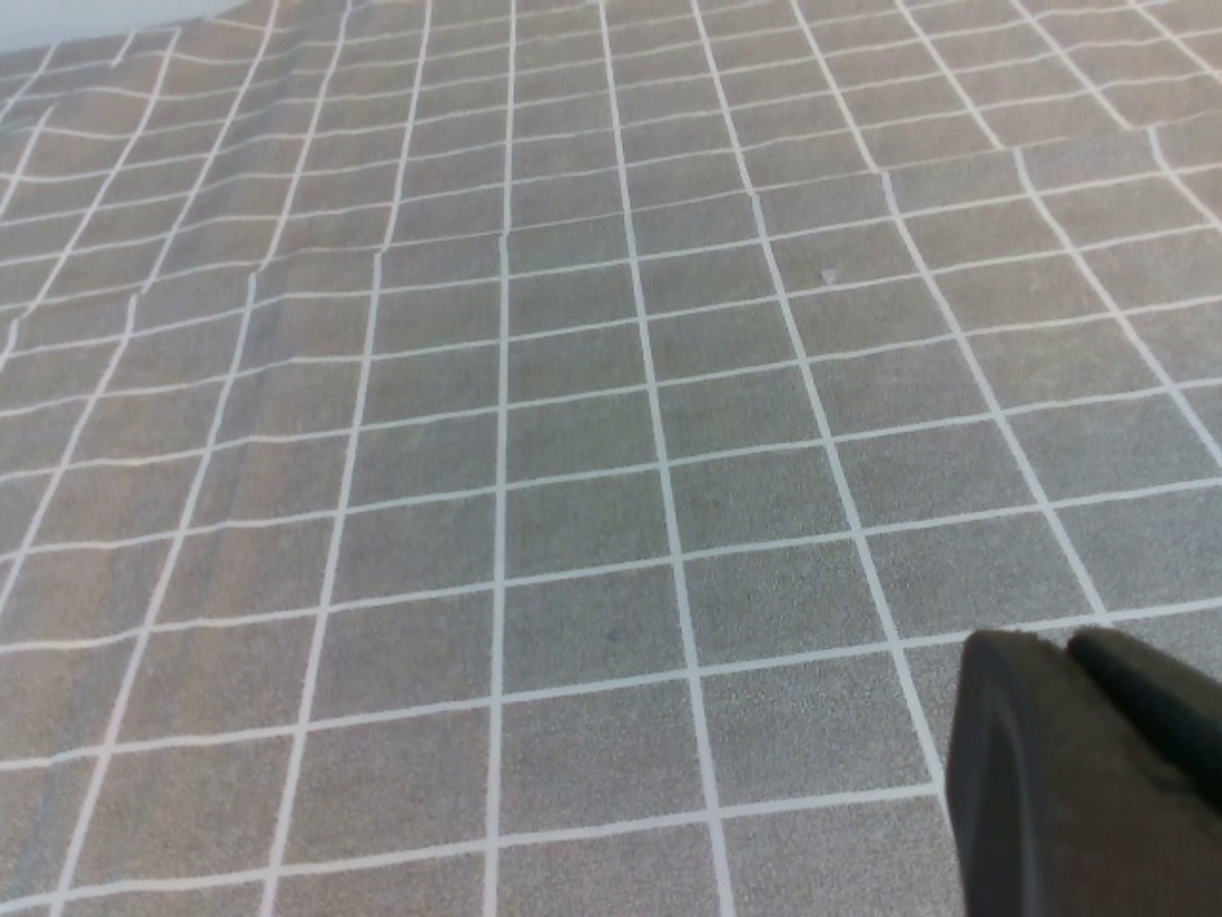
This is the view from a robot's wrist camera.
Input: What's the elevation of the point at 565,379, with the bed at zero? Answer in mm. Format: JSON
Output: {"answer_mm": 0}
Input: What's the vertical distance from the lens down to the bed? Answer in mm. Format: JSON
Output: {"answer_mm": 245}
